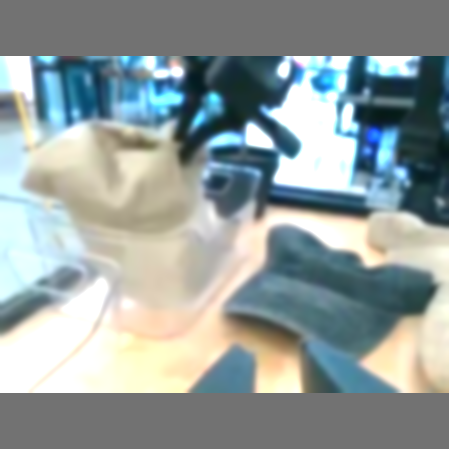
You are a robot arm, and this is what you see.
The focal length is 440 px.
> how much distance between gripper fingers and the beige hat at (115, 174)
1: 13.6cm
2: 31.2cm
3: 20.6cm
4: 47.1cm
2
